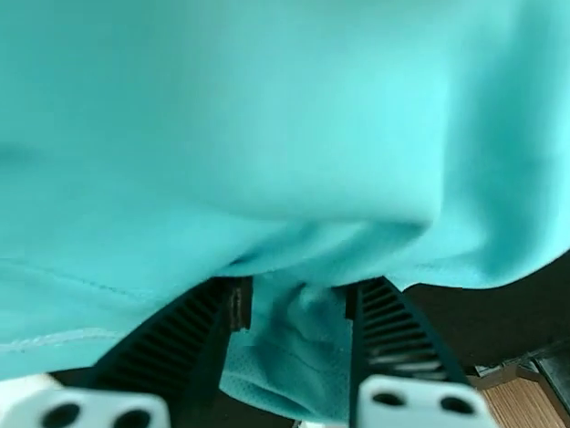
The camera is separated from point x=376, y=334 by 0.094 m.
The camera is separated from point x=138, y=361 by 0.085 m.
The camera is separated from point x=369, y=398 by 0.076 m.
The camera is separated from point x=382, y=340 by 0.092 m.
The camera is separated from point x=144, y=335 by 0.091 m.
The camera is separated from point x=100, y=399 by 0.073 m.
